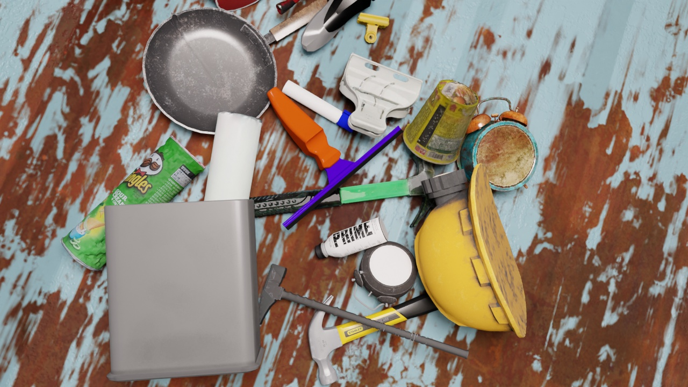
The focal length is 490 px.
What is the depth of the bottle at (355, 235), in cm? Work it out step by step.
Edges: (315, 253), (385, 228)
True size across the line of sight ≈ 11.8 cm
Size in the image = √((385 − 315)² + (253 − 228)²) = 74 px
Distance from the camera = focal length × true size ÷ size in the image = 490 × 11.8 ÷ 74 = 78.1 cm
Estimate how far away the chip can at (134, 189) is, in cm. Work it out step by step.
Edges: (74, 260), (187, 150)
True size across the line of sight ≈ 23.6 cm
Size in the image = √((187 − 74)² + (260 − 150)²) = 158 px
Distance from the camera = focal length × true size ÷ size in the image = 490 × 23.6 ÷ 158 = 73.2 cm
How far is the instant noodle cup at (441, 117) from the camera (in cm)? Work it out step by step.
Edges: (456, 81), (425, 160)
True size across the line of sight ≈ 13.5 cm
Size in the image = √((456 − 425)² + (160 − 81)²) = 85 px
Distance from the camera = focal length × true size ÷ size in the image = 490 × 13.5 ÷ 85 = 77.8 cm
